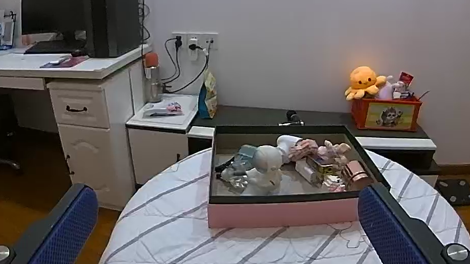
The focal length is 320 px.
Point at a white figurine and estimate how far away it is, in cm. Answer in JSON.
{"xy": [267, 160], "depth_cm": 44.7}
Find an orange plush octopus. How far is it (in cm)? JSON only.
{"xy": [364, 84], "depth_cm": 139.9}
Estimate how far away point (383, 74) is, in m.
1.54
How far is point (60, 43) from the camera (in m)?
1.66
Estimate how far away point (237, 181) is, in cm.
54.1
